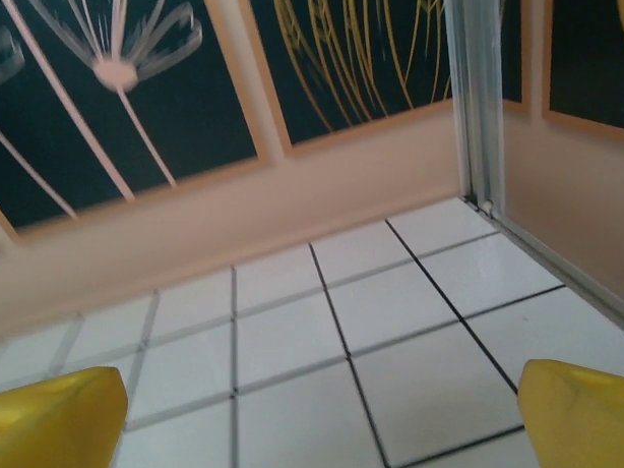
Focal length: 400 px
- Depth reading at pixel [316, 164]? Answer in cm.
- 50.9 centimetres.
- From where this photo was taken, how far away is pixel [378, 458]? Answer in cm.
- 25.6 centimetres.
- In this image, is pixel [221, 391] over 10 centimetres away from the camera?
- Yes.
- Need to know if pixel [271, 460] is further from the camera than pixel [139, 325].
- No.
